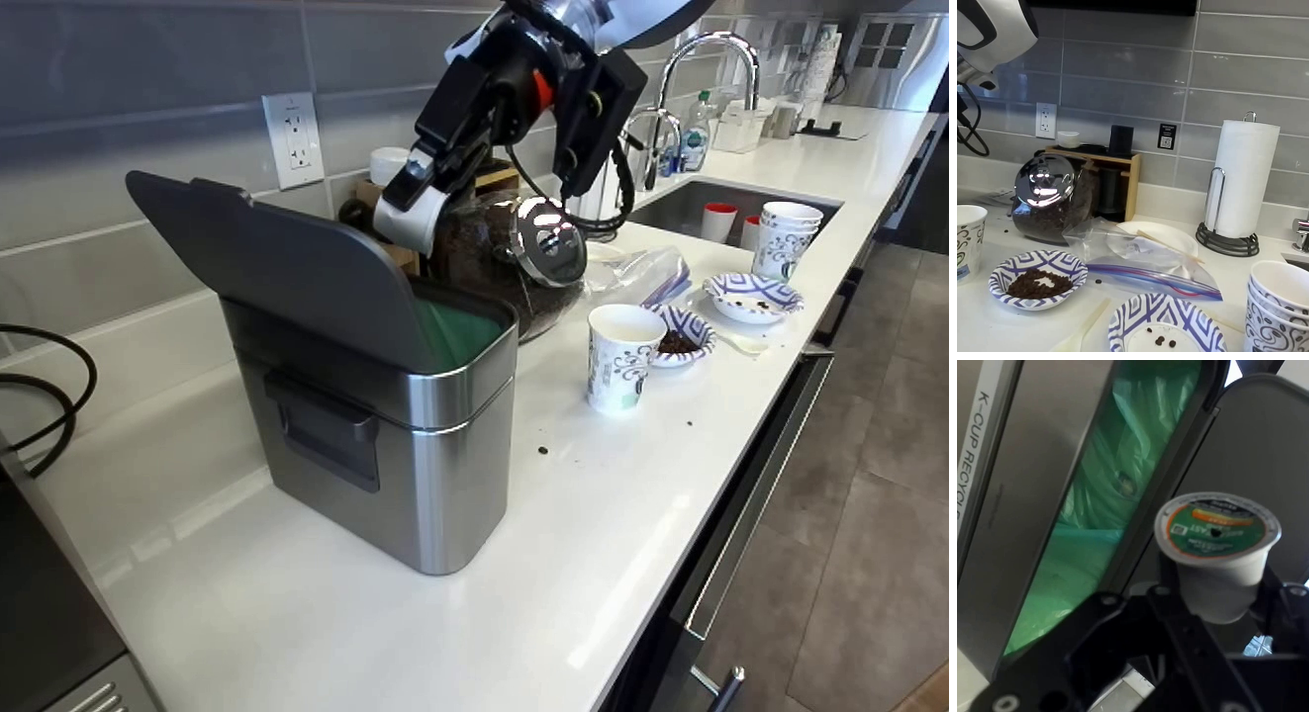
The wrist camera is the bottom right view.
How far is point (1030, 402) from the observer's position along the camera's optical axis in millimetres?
156

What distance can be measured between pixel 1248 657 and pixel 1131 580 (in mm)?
193

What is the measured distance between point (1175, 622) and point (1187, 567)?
0.042 meters

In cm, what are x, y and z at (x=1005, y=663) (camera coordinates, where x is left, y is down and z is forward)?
(7.9, 7.9, 22.5)

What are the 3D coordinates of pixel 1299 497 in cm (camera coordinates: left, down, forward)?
(-11.0, -2.5, 23.4)

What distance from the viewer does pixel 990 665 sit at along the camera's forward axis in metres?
0.207

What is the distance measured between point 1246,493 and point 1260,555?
0.117 metres

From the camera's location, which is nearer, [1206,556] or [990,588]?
[1206,556]

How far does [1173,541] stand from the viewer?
5.63 inches

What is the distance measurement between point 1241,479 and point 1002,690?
201 millimetres

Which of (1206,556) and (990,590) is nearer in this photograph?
(1206,556)

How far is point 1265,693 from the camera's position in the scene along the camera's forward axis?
0.272 feet

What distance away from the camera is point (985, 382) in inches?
6.56

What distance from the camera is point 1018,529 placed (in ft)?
0.569

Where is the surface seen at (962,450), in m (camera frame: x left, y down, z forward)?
(0.085, -0.042, 0.182)

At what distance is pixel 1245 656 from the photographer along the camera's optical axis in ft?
0.315

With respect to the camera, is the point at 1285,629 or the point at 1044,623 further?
the point at 1044,623

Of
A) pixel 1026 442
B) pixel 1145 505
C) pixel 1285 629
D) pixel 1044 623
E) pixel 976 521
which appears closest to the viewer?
pixel 1285 629

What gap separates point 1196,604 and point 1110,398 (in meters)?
0.163

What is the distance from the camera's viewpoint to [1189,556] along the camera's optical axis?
0.135 metres

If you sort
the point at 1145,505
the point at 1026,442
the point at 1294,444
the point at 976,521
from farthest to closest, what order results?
1. the point at 1145,505
2. the point at 1294,444
3. the point at 976,521
4. the point at 1026,442

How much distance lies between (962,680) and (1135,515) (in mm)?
392

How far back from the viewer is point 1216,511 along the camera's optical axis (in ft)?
0.503
